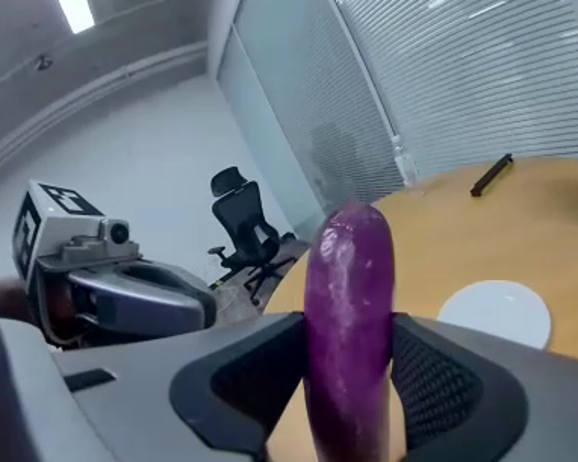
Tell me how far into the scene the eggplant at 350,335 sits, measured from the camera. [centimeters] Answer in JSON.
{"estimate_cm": 10.1}
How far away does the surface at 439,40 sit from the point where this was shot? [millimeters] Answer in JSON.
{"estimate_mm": 515}
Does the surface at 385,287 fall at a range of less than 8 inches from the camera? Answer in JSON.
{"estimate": true}
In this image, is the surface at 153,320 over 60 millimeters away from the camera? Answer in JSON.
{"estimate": true}
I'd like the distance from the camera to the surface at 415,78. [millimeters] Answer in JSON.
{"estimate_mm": 688}
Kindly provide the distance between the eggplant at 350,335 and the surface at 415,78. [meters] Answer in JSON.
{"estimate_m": 0.988}
